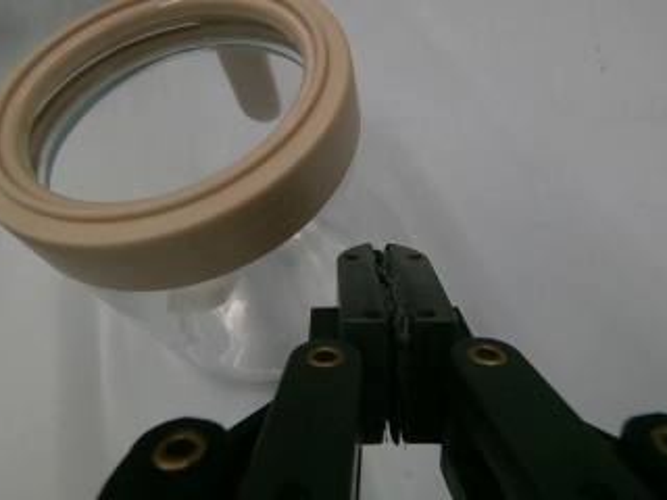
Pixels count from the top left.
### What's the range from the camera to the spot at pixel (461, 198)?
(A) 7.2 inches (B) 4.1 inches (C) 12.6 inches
A

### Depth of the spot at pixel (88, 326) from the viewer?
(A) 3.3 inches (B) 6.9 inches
B

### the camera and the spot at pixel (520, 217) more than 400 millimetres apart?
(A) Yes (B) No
B

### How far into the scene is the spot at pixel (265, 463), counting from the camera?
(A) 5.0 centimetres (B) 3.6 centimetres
A

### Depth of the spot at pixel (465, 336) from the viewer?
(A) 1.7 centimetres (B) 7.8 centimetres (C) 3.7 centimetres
B

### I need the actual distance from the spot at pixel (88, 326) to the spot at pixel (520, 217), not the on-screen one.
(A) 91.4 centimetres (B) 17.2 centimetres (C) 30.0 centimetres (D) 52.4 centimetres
B

